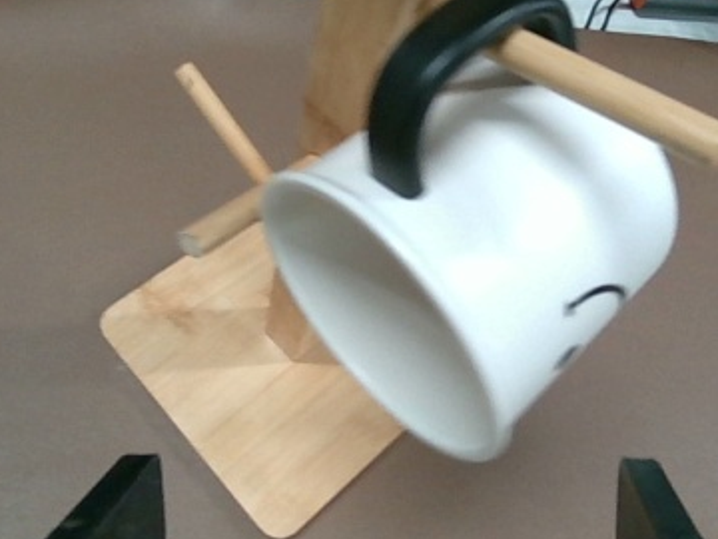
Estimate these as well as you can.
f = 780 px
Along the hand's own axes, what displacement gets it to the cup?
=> 0.018 meters right, 0.053 meters up, 0.025 meters forward
